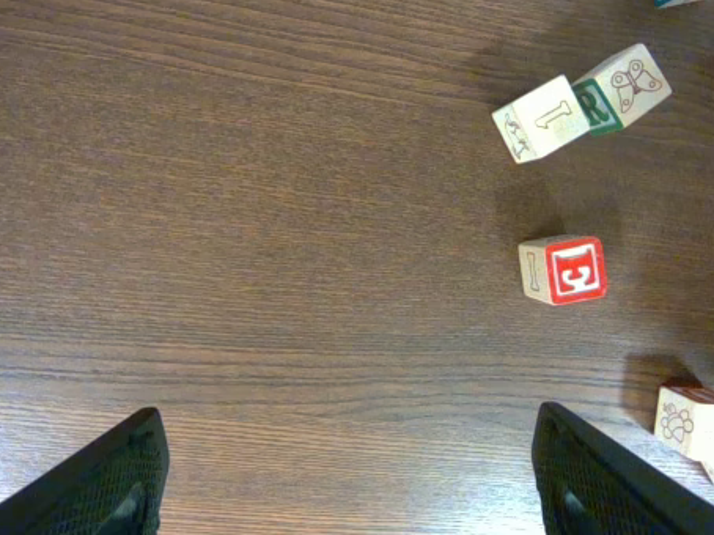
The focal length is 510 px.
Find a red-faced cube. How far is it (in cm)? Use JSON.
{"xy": [563, 269], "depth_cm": 25.0}
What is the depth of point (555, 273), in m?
0.250
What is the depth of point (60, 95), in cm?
25.0
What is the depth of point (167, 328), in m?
0.263
